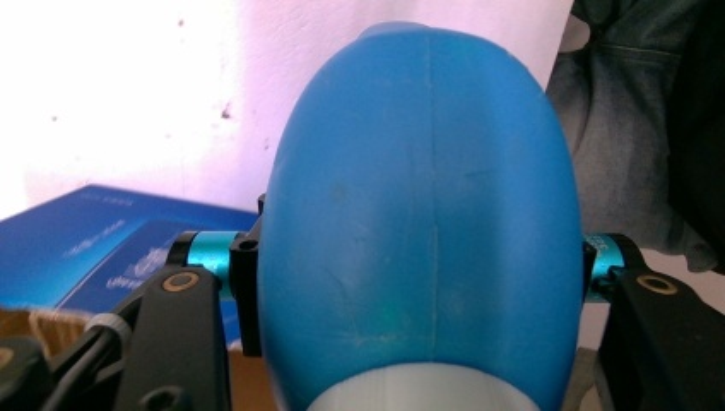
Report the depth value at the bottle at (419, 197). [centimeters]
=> Along the camera's viewing axis, the bottle at (419, 197) is 6.6 centimeters out.
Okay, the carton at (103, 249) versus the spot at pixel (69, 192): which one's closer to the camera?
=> Measured from the camera, the closer of the carton at (103, 249) and the spot at pixel (69, 192) is the carton at (103, 249).
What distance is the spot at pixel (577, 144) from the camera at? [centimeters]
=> Along the camera's viewing axis, the spot at pixel (577, 144) is 38.6 centimeters out.
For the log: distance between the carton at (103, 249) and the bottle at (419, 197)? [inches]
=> From the carton at (103, 249) to the bottle at (419, 197) it is 10.6 inches.
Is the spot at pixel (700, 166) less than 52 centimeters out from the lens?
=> yes
